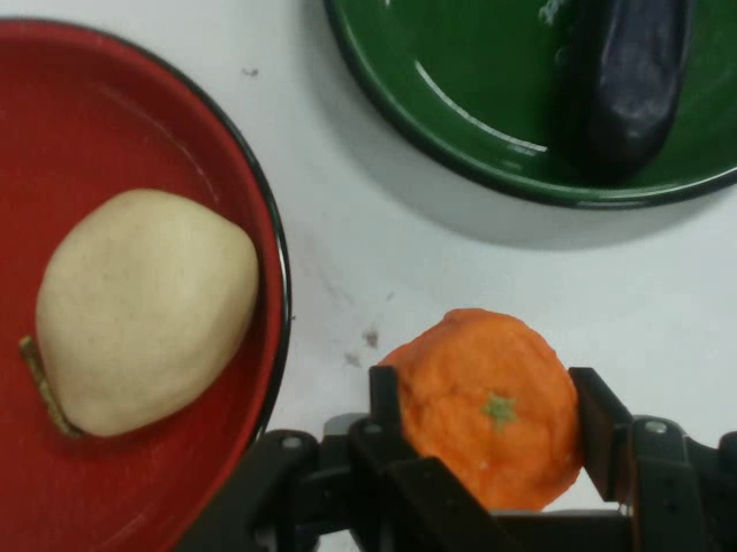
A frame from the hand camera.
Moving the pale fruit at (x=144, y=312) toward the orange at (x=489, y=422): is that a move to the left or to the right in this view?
Right.
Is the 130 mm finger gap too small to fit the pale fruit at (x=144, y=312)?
Nope.
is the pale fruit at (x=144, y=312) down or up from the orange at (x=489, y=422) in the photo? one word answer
Up.
